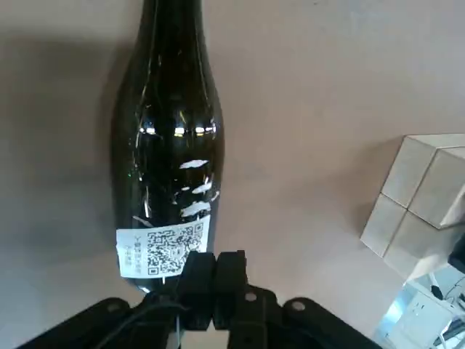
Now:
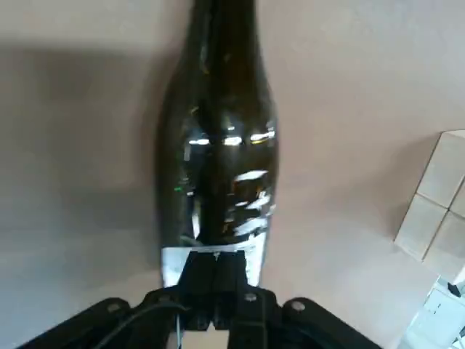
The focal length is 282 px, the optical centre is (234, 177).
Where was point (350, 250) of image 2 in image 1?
[315, 245]
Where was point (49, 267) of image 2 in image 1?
[13, 242]
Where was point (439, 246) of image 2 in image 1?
[400, 245]
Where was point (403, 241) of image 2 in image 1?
[368, 239]
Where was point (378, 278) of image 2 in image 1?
[346, 273]
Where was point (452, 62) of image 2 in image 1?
[411, 70]
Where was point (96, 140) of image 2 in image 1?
[57, 128]
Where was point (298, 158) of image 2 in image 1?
[256, 154]
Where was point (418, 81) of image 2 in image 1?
[377, 86]
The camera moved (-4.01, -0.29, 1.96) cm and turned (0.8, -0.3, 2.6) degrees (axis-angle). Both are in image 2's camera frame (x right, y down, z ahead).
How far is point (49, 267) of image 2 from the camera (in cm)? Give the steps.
In image 1: (13, 242)
Lens distortion: small
Corrected for the turn = (13, 242) rotated by (-0.8, 0.3, -2.6) degrees = (18, 256)
Disparity in x = 18 - 49 = -31 px
Pixels from centre = 18 - 234 = -216 px
Depth = (focal length · move right - pixels from centre · move ahead) / disparity = (282 · (-4.01) - (-216) · 1.96) / (-31) = (-1130.82 - (-423.36)) / (-31) = -707.46 / (-31) = 22.8 cm
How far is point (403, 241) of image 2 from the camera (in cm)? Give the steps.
In image 1: (368, 239)
Lens distortion: small
Corrected for the turn = (368, 239) rotated by (-0.8, 0.3, -2.6) degrees = (373, 237)
Disparity in x = 373 - 403 = -30 px
Pixels from centre = 373 - 234 = 139 px
Depth = (focal length · move right - pixels from centre · move ahead) / disparity = (282 · (-4.01) - 139 · 1.96) / (-30) = (-1130.82 - 272.44) / (-30) = -1403.26 / (-30) = 46.8 cm
